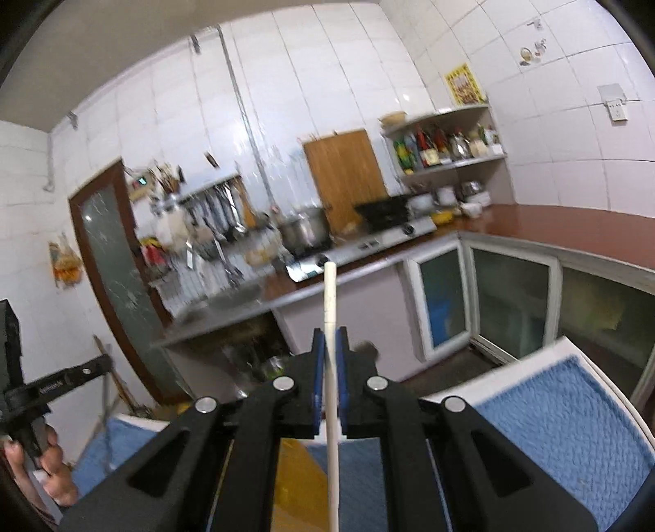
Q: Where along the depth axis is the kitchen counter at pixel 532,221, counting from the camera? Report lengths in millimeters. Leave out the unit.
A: 823
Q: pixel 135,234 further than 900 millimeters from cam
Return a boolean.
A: true
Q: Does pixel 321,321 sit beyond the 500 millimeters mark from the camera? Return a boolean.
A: true
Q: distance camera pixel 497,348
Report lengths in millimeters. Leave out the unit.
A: 1019
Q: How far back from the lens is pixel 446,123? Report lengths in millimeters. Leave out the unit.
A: 1326
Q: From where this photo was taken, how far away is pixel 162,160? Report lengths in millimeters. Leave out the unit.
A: 1253
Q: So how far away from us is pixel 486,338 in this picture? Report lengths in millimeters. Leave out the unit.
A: 1103
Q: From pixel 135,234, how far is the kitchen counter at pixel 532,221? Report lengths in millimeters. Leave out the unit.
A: 2230
